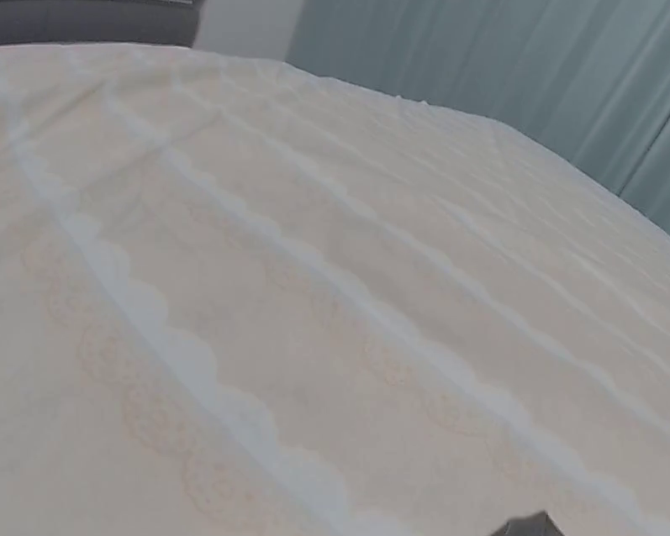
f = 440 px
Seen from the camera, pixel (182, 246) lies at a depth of 7.6 inches.
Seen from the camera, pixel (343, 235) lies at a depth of 9.4 inches.
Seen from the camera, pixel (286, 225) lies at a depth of 9.1 inches.
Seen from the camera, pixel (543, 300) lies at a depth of 9.6 inches.
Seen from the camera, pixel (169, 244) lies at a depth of 7.6 inches.
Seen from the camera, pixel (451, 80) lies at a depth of 59.7 inches.
